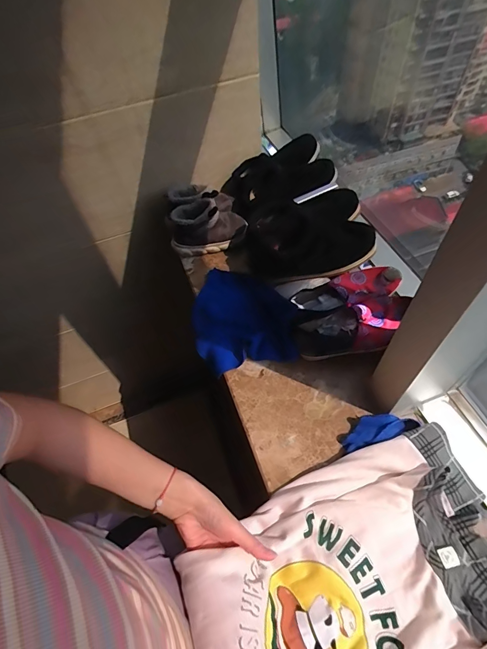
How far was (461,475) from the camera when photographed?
519 mm

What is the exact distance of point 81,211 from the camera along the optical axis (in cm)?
85.0

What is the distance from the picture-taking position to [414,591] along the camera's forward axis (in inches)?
17.59

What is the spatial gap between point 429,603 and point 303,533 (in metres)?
0.168

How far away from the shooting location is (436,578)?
0.448 m

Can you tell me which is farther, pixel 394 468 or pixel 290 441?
pixel 290 441

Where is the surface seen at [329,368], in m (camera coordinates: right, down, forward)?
(0.158, 0.081, 0.640)

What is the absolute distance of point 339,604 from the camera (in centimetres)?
43.9

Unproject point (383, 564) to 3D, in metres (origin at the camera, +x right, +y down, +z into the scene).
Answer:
(0.188, 0.322, 0.468)

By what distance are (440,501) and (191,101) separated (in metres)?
0.900

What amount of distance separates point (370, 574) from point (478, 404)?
0.325 metres

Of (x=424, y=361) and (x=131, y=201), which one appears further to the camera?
(x=131, y=201)

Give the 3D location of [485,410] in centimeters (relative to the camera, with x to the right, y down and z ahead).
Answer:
(40.3, 14.3, 58.3)

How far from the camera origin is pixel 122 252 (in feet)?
3.233

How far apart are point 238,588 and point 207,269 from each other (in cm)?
61.3

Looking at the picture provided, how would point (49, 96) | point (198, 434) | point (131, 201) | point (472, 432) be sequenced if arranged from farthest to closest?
point (198, 434)
point (131, 201)
point (49, 96)
point (472, 432)

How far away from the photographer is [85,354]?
1.267 meters

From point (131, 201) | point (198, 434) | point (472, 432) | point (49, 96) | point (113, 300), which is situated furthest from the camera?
point (198, 434)

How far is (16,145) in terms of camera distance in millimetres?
657

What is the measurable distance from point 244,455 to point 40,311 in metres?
0.910

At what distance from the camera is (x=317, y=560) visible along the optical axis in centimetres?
47.1

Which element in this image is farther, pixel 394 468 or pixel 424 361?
pixel 394 468
